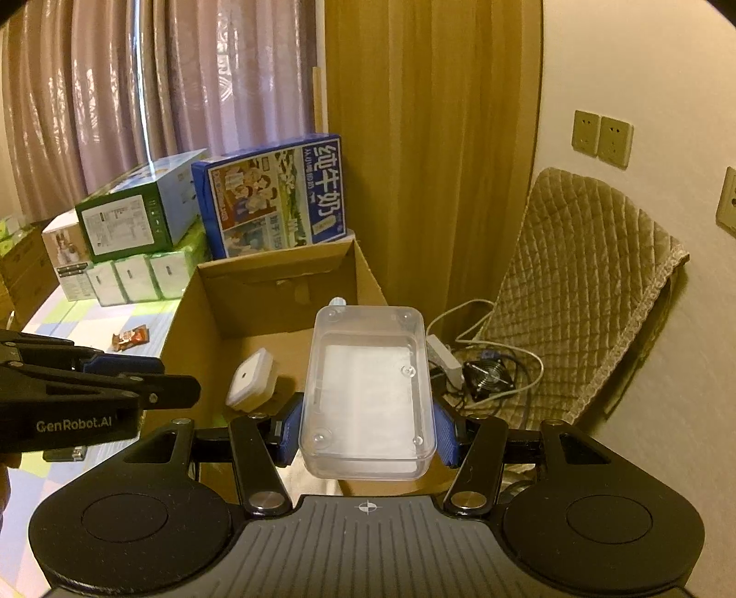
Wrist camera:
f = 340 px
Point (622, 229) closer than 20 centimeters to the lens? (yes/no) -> No
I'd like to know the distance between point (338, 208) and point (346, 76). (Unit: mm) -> 287
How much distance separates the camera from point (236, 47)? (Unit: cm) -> 103.4
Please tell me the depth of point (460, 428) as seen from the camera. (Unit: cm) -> 9.9
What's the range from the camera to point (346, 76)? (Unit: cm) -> 57.6
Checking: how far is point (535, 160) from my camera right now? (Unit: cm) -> 72.4
